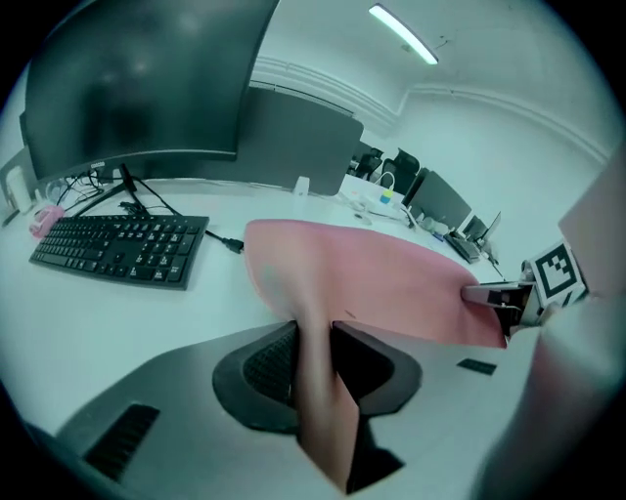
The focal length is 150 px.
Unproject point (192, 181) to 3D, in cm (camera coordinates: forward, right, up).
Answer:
(33.0, -34.6, 19.4)

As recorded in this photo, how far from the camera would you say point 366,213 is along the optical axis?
492mm

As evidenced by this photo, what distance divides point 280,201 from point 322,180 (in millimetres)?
151

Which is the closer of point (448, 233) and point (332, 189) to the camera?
point (332, 189)

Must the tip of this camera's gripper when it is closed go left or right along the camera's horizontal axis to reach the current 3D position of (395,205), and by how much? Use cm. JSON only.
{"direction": "right", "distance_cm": 31.8}

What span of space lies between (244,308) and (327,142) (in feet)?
1.378

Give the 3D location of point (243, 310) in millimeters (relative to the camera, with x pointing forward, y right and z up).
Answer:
(149, -78, -69)

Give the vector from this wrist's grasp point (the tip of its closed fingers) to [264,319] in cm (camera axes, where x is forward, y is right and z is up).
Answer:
(3.8, -6.1, -2.5)

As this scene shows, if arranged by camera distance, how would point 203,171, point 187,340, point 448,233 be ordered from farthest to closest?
point 448,233 → point 203,171 → point 187,340

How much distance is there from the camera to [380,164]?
2.604 metres

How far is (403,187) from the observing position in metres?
1.424

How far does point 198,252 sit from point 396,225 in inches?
23.63

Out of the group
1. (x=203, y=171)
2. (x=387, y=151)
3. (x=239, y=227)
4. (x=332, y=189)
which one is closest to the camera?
(x=239, y=227)

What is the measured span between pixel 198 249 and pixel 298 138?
0.340 meters

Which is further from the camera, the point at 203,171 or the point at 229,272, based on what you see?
the point at 203,171

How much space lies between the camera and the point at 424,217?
667mm

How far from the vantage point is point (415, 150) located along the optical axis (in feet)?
7.684

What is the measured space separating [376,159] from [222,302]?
10.608 feet

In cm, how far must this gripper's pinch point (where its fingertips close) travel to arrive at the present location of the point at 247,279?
11.6

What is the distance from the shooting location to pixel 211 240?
0.205 m

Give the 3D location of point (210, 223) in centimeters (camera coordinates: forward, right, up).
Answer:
(23.6, -18.7, 4.7)

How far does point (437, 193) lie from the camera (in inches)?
23.07

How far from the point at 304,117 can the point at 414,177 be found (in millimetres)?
1635

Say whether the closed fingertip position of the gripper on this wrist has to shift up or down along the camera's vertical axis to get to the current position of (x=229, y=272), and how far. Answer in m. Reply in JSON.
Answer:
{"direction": "up", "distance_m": 0.022}

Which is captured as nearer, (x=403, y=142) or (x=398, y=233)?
(x=398, y=233)

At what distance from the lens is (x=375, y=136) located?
116.34 inches

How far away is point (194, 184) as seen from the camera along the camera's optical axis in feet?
1.051
